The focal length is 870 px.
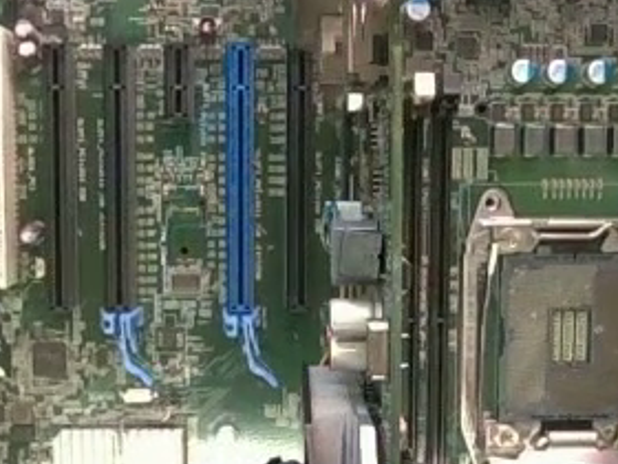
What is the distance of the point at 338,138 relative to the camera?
0.981 ft

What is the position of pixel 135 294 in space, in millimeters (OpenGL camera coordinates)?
(-60, -22, -299)

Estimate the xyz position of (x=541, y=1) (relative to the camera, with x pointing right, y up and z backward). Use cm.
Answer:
(8.0, 7.9, -29.9)

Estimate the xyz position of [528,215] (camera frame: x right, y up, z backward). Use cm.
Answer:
(7.6, 0.6, -30.3)

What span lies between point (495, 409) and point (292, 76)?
0.14 metres

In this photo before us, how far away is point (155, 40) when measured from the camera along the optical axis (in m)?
0.29

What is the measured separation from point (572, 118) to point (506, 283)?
2.44 inches

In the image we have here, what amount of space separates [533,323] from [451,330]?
0.03 meters

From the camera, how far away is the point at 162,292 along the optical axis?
30.1 centimetres

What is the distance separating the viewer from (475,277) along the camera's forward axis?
0.30m

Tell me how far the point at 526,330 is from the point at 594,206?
0.05 meters

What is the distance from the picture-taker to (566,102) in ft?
0.99

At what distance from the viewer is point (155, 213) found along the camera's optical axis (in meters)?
0.30

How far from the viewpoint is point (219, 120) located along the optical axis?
0.974 ft

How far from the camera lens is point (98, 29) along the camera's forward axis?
294mm

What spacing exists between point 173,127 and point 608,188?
152mm

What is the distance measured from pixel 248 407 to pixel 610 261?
137 millimetres

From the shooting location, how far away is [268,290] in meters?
0.30
